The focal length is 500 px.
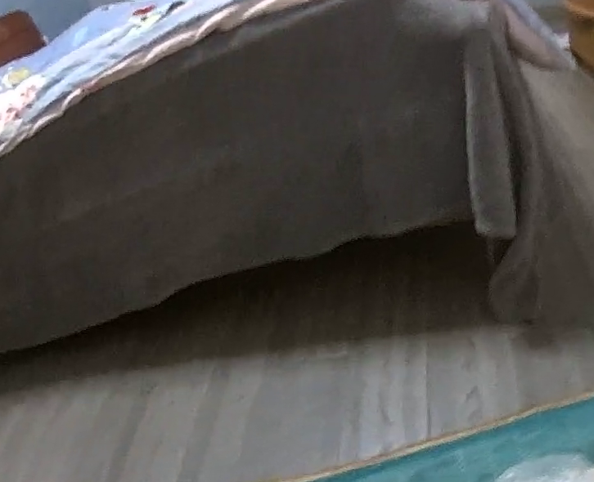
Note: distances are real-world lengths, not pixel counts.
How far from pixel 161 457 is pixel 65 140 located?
524mm

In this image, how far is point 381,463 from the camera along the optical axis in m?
0.298

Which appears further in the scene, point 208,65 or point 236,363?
point 236,363

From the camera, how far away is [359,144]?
2.119 ft

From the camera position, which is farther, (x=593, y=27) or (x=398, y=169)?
(x=593, y=27)

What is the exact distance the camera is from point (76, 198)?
0.804 meters

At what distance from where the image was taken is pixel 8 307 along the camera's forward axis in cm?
98.2

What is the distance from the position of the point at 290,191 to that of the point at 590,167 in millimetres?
699

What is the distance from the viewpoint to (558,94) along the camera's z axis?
140.3 cm

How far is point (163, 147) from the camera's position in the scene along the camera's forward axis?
2.394ft

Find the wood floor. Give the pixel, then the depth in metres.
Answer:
(249, 395), 0.734 metres

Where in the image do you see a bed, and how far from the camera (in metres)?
(216, 132), 0.698 metres

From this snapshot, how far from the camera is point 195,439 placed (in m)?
0.699

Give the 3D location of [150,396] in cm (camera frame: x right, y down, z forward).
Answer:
(-26.1, 25.2, 81.7)

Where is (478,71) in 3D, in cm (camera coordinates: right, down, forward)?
(19.8, -20.7, 54.2)

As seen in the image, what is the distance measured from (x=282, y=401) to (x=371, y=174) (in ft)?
1.119

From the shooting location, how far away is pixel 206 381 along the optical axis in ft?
2.620

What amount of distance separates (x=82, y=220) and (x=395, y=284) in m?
0.552

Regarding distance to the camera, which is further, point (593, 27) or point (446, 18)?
point (593, 27)
